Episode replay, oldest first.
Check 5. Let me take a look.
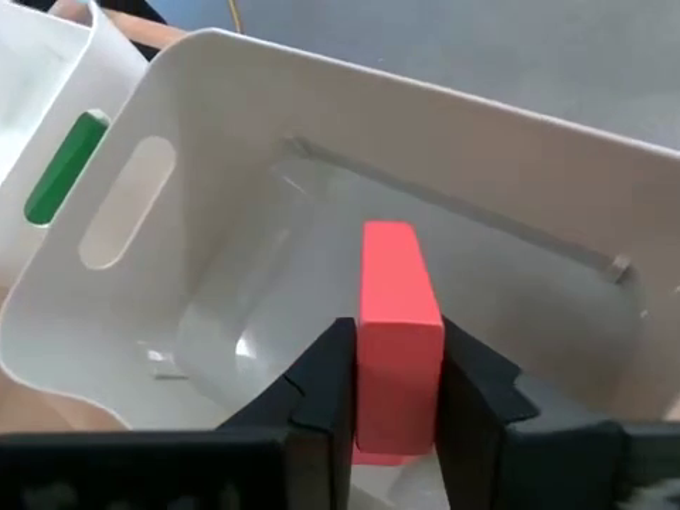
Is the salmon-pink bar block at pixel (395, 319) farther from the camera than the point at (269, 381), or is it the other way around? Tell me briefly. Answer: My answer is the point at (269, 381).
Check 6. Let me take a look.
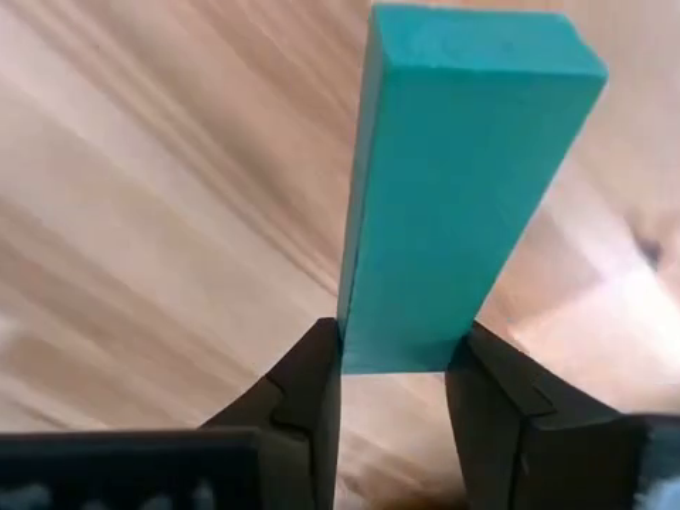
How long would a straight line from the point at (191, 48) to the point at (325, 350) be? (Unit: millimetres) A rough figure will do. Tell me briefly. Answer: The distance is about 77 mm.
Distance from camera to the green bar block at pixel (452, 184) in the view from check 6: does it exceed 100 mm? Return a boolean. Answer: False
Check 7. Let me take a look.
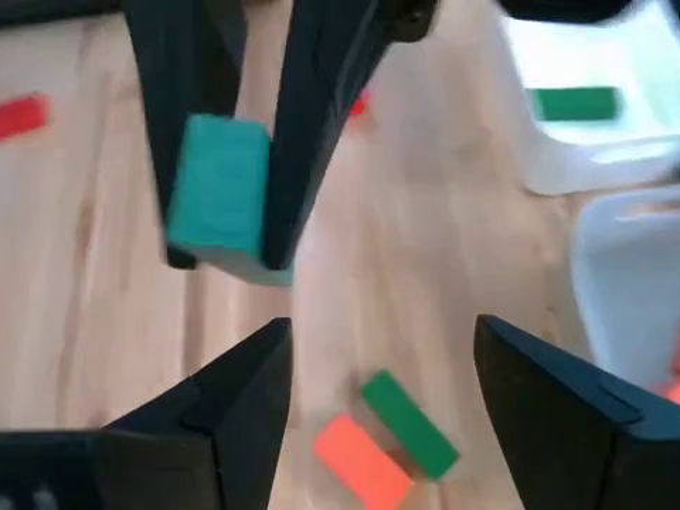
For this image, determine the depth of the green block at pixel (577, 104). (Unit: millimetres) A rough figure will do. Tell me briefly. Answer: Close to 392 mm.
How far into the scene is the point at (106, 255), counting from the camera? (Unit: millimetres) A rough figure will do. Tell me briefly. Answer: Approximately 393 mm.
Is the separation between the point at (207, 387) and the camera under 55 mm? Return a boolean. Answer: False
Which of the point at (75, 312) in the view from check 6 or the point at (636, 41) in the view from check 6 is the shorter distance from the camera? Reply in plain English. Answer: Looks like the point at (636, 41) in the view from check 6.
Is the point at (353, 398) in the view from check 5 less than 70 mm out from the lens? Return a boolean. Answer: False
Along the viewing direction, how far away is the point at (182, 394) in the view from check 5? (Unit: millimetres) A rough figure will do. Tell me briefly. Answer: Looks like 208 mm.
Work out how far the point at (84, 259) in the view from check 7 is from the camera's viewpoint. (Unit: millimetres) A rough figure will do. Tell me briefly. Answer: About 394 mm.
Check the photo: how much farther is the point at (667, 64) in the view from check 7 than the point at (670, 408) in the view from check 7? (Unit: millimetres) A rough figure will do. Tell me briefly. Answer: Something like 323 mm.
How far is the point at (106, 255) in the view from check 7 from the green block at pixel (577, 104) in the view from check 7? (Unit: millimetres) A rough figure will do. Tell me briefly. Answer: Around 425 mm, point to point.
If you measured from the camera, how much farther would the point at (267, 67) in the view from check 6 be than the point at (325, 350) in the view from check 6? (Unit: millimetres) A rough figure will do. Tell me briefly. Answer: Looks like 24 mm.
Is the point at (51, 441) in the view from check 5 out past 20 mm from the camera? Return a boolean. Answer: True
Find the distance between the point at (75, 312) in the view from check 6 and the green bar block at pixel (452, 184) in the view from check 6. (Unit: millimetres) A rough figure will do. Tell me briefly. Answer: I'd say 154 mm.
